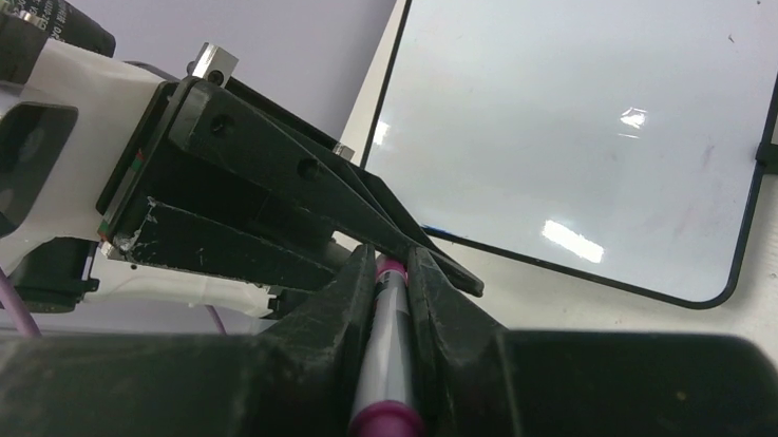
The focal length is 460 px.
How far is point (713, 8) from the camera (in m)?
0.339
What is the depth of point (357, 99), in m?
0.839
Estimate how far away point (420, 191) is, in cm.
39.4
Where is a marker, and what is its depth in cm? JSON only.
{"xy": [385, 421], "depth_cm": 6.6}
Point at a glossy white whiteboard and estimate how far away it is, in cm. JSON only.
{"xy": [569, 128], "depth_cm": 36.1}
